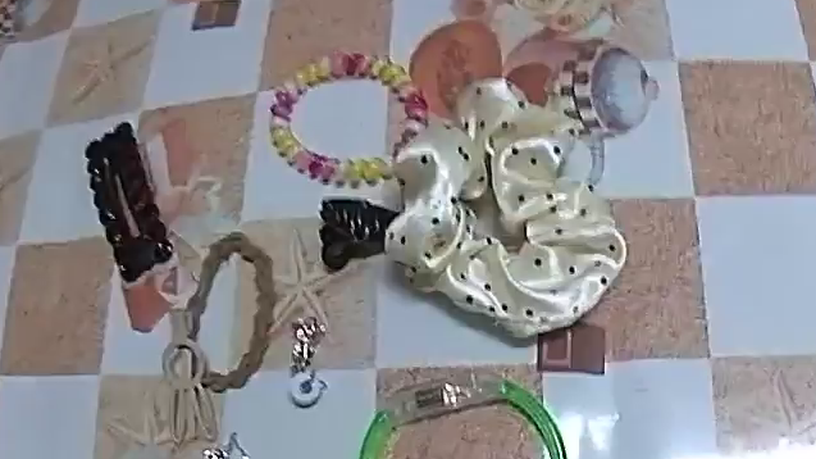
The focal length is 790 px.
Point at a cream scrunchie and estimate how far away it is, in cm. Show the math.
Location: (518, 246)
Opposite edges: (402, 150), (616, 274)
Size in the image = √((616 − 402)² + (274 − 150)²) = 247 px
True size ≈ 9.0 cm
Depth = focal length × true size / size in the image = 790 × 9.0 / 247 = 28.8 cm
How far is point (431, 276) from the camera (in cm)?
29.5
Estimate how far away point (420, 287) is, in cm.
30.4
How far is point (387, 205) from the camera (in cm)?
32.4
